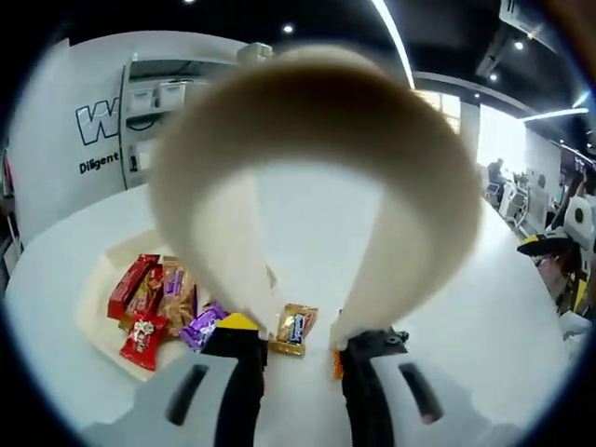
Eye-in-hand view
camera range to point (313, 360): 4 in.
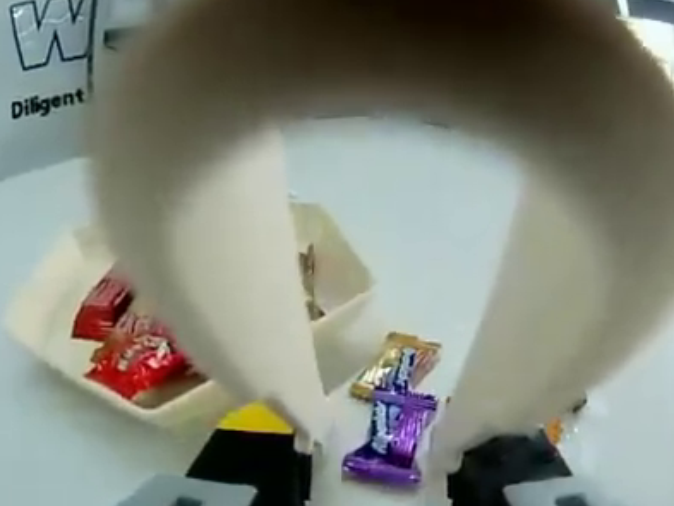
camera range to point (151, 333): 5 in.
